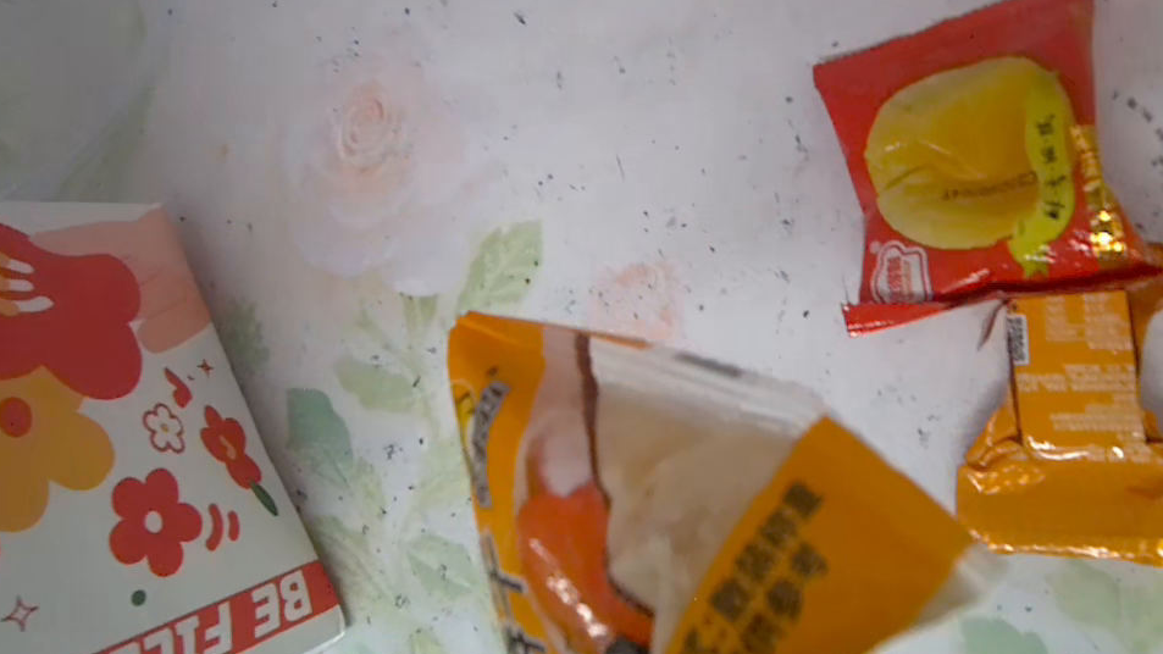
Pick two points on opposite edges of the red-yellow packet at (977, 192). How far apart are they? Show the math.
Real size ~ 8.7 cm
Opposite edges: (941, 22), (999, 296)
Size in the image = sqrt((999 - 941)**2 + (296 - 22)**2) = 280 px
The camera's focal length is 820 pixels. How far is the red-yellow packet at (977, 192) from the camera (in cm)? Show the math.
Depth = focal length * real size / size in the image = 820 * 8.7 / 280 = 25.5 cm
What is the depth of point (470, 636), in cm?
32.9
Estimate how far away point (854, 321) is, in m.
0.240
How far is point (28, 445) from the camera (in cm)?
26.1
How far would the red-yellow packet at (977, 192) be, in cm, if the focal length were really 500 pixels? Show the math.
Depth = focal length * real size / size in the image = 500 * 8.7 / 280 = 15.5 cm
